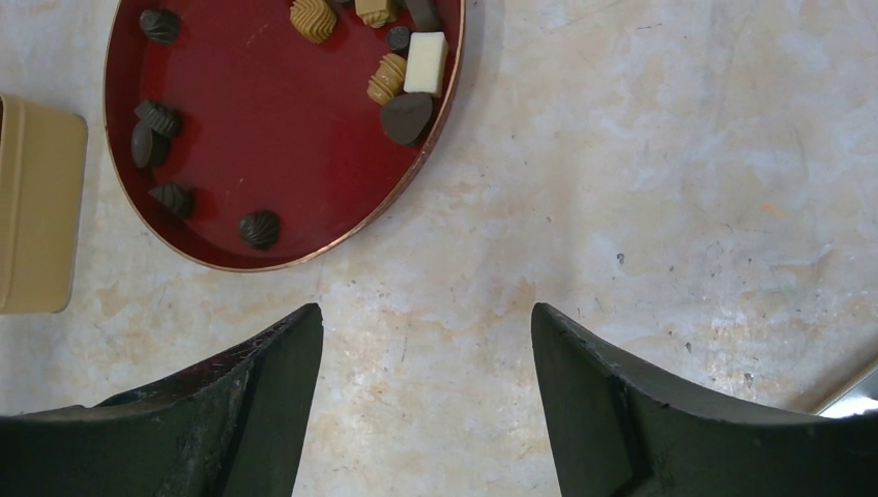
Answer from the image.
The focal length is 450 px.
If the centre marker had to be moved to sit on the red plate at (x=282, y=149), should the marker go right or left?
A. left
B. right
A
Starting from the centre of the picture, which direction leads toward the red plate at (x=282, y=149), left or right?
A. right
B. left
B
